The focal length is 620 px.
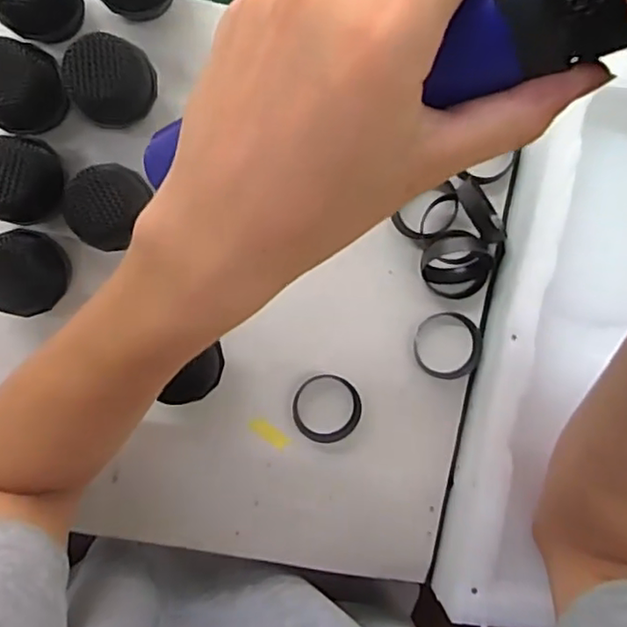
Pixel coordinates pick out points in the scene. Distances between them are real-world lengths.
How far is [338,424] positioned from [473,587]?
129 millimetres

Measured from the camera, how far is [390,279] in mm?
404

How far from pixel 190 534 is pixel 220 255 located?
11.00 inches

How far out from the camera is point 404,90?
0.16m

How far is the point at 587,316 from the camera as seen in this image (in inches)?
15.09

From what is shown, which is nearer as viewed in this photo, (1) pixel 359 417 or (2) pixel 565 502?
(2) pixel 565 502

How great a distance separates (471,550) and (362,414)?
0.11 meters

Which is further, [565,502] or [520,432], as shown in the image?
[520,432]

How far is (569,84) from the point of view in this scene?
7.00 inches

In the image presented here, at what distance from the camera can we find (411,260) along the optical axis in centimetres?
39.9

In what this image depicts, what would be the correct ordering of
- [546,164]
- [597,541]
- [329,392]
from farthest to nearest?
[329,392], [546,164], [597,541]

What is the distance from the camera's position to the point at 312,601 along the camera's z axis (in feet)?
1.27

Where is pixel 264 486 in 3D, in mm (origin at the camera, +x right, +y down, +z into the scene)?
(-32, 114, 409)

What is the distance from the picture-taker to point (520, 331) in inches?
14.56

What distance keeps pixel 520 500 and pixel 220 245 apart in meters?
0.29

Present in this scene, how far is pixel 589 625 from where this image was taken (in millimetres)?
310

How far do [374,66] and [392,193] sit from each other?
1.63 inches

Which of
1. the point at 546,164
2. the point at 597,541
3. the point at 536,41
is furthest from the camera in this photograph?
the point at 546,164

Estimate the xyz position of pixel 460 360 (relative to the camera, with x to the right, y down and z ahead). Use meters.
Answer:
(0.097, 0.031, 0.408)

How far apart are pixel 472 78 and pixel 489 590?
320 mm

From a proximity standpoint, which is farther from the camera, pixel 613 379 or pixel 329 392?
pixel 329 392

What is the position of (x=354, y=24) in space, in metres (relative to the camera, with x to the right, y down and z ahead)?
(0.010, -0.071, 0.151)

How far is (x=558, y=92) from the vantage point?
0.18 meters
